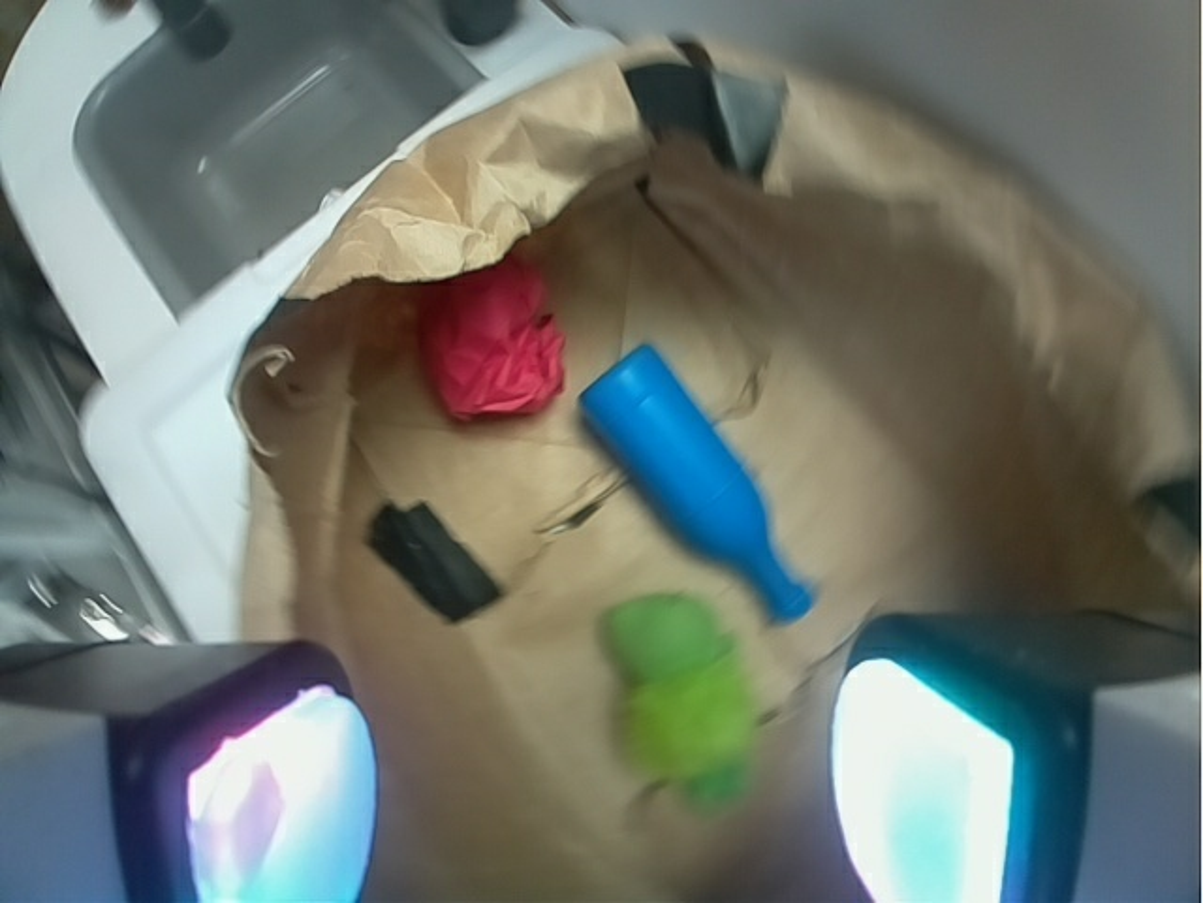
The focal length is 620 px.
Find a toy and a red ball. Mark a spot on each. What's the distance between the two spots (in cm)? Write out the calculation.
Toy: pixel (681, 704), depth ~ 20.1 cm
Red ball: pixel (491, 341), depth ~ 20.6 cm
Difference in the image plane ~ 13.5 cm
Depth difference = 20.6 - 20.1 = 0.5 cm
Total distance = sqrt(difference in the image plane**2 + depth difference**2) = sqrt(13.5**2 + 0.5**2) = 13.5 cm
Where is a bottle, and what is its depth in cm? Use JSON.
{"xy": [692, 478], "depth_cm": 21.3}
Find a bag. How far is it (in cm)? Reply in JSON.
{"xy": [978, 360], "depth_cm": 19.3}
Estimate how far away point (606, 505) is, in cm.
24.4
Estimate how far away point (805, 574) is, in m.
0.238
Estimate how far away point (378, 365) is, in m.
0.246
